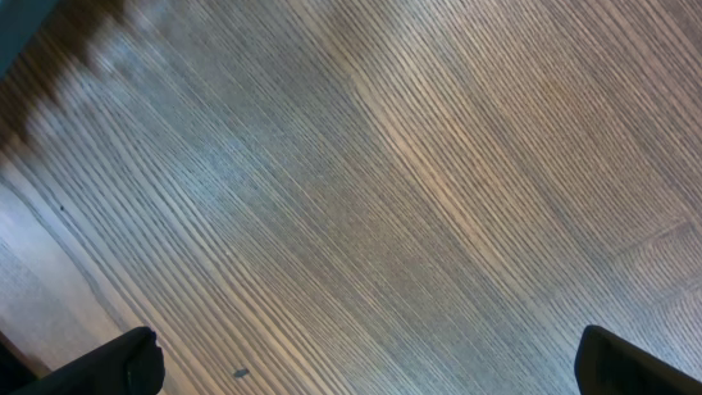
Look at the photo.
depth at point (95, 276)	304 millimeters
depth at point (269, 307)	277 millimeters
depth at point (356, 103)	226 millimeters
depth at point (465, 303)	244 millimeters
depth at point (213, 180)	260 millimeters
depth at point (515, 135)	211 millimeters
